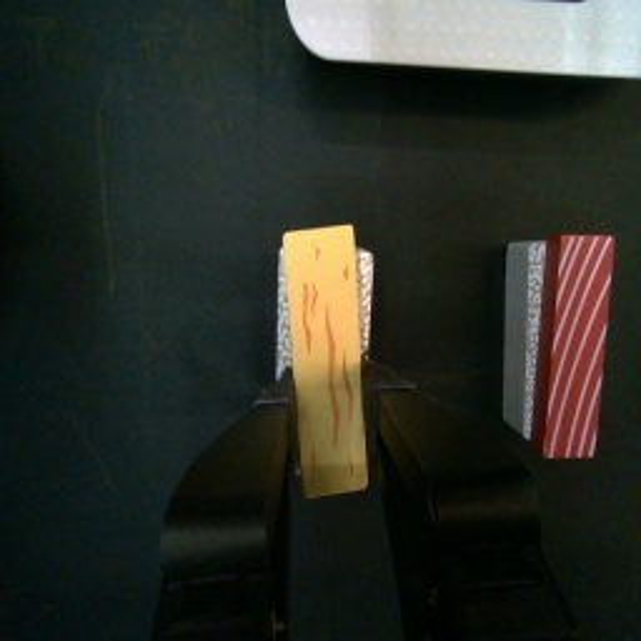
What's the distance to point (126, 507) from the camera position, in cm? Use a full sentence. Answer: The distance between the lens and point (126, 507) is 18.6 cm.
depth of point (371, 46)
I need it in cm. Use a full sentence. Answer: The distance between the lens and point (371, 46) is 15.1 cm.
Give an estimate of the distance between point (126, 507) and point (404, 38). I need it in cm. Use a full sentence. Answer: The straight-line distance between point (126, 507) and point (404, 38) is 19.8 cm.
